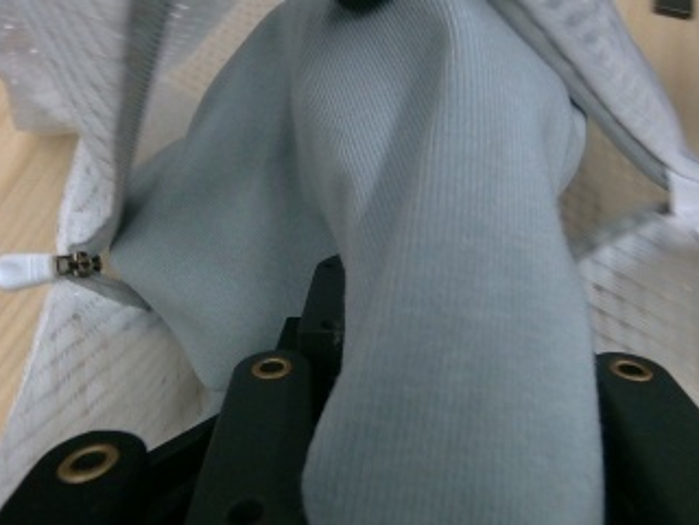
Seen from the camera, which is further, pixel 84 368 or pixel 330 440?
pixel 84 368

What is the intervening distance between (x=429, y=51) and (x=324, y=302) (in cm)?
5.1

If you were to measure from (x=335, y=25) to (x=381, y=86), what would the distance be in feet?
0.07

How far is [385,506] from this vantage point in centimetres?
5.4

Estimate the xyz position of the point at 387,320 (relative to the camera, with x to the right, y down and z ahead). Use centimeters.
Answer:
(0.5, 0.8, 6.3)

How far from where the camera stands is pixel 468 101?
0.07 meters

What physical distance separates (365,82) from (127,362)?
11.9 cm

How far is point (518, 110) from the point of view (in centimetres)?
7.7

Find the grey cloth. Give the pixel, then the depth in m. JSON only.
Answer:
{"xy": [442, 219], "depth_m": 0.067}

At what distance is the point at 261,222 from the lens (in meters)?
0.12

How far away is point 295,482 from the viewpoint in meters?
0.06

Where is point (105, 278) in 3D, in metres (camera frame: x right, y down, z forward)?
(-0.084, 0.006, 0.169)

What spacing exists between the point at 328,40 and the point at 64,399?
129 millimetres

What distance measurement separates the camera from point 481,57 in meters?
0.08

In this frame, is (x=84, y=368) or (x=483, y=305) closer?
(x=483, y=305)

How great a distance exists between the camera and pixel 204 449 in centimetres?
7.8

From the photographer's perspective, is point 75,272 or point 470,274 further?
point 75,272

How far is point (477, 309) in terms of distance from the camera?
0.200 ft
